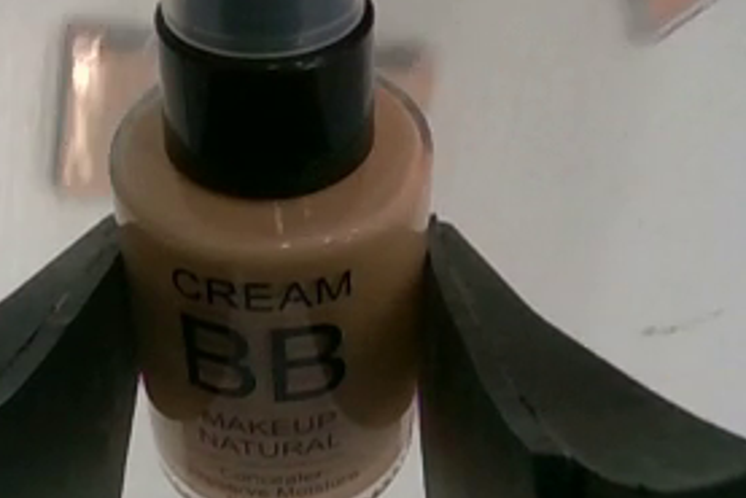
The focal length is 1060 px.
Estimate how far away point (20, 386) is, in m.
0.088
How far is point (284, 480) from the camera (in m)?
0.130
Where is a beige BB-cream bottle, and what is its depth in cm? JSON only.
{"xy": [267, 176], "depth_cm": 11.1}
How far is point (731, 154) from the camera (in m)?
0.369
